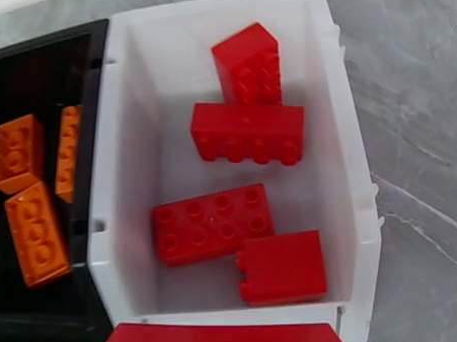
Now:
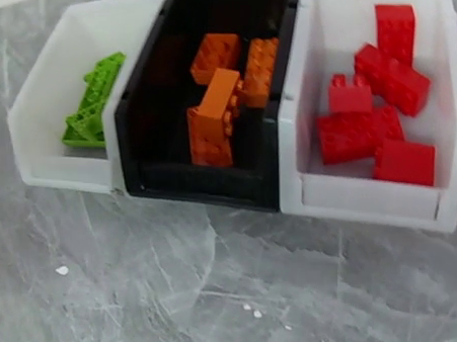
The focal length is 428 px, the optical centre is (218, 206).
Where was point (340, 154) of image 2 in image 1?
[196, 256]
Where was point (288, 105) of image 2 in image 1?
[99, 240]
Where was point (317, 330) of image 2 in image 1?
out of view
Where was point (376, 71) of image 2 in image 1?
[228, 127]
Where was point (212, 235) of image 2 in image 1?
out of view
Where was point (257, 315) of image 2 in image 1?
out of view
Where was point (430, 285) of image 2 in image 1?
out of view
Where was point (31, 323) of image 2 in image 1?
out of view
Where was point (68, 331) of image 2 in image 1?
out of view
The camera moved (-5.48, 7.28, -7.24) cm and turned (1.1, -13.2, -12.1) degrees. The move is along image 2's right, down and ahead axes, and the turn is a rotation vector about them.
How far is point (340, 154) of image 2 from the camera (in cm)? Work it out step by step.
Same point in image 1: (196, 256)
Lens distortion: too large to triangulate
Depth ≈ 30.2 cm
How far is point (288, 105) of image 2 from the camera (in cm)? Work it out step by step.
Same point in image 1: (99, 240)
Lens distortion: small
With the camera's turn undone = (99, 240) rotated by (-1.1, 13.2, 12.1) degrees = (195, 232)
Shift in y = 232 − 105 = 127 px
Pixels from centre = 232 − 206 = 26 px
Depth = (focal length × move down − pixels from centre × move ahead) / shift = (428 × 7.28 − 26 × (-7.24)) / 127 = (3115.84 − (-188.24)) / 127 = 3304.08 / 127 = 26.0 cm
